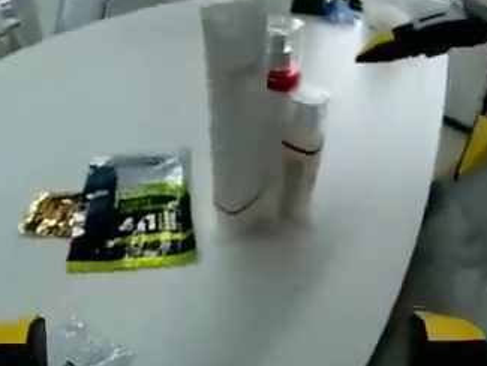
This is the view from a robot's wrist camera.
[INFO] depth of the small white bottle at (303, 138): 8.7 inches
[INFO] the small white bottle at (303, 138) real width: 1.1 inches
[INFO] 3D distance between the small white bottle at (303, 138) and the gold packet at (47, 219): 10.0 inches
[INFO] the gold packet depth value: 11.3 inches
